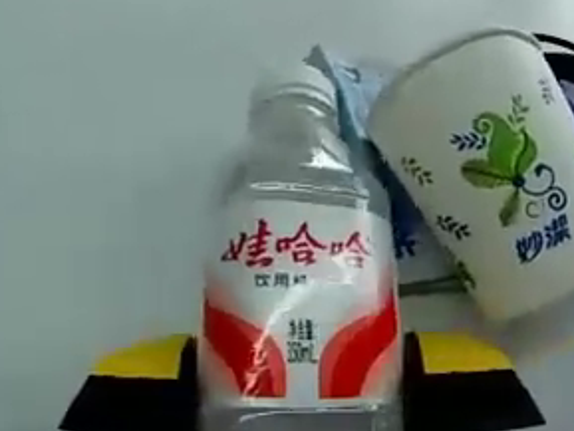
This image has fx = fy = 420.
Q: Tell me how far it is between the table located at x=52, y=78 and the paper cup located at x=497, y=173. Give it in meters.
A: 0.229 meters
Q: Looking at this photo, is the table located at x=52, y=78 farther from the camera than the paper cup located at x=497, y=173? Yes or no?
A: Yes
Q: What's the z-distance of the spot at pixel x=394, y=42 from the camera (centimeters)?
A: 22.4 centimeters
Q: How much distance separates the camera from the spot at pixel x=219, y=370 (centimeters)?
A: 8.8 centimeters
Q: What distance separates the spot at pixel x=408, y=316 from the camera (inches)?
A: 5.8 inches
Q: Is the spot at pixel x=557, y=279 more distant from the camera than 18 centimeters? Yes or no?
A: No
